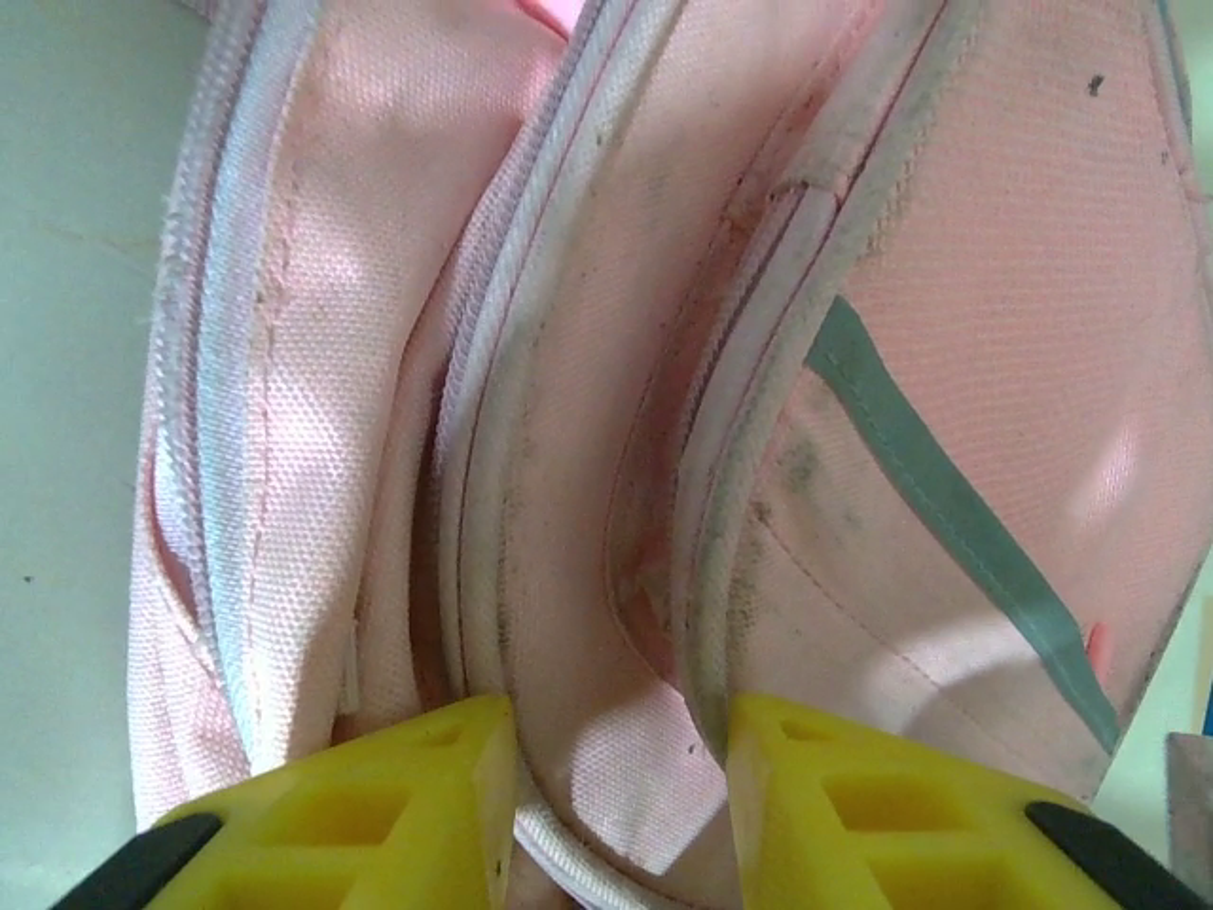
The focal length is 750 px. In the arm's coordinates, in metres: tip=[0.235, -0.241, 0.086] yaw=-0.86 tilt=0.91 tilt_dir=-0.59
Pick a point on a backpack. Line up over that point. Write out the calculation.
Backpack: pixel (628, 380)
Spot straight below the gripper: (532, 690)
Gap right in the picture: about 0.018 m
Gap up in the picture: about 0.041 m
Picture right, in the arm's axes = (cos(yaw), sin(yaw)) = (cos(-0.86), sin(-0.86)) = (0.652, -0.758)
Picture up, in the arm's axes = (-sin(yaw), cos(yaw)) = (0.758, 0.652)
Move = gap right * picture right + gap up * picture up = 0.018 * (0.652, -0.758) + 0.041 * (0.758, 0.652) = (0.043, 0.013) m
New position = tip + move = (0.235, -0.241) + (0.043, 0.013) = (0.278, -0.228) m
Length of the move = sqrt(0.043^2 + 0.013^2) = 0.045 m
Lined up already (within 0.02 m)? 0.045 >= 0.02, so no
